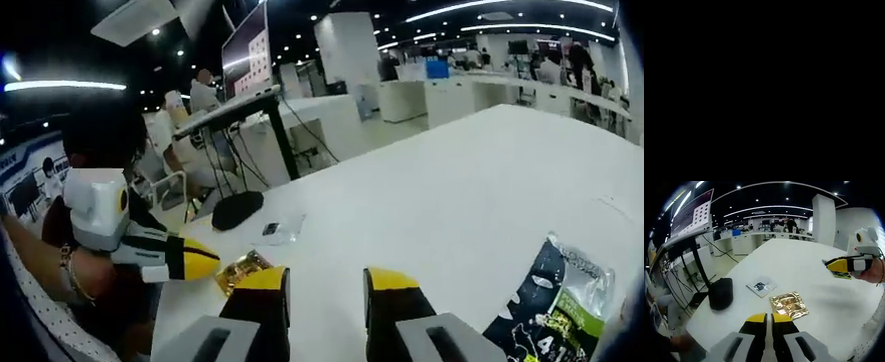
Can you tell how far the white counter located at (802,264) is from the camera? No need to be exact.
30 centimeters
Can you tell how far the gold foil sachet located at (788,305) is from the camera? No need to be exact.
14 centimeters
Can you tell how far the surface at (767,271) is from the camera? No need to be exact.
25 centimeters
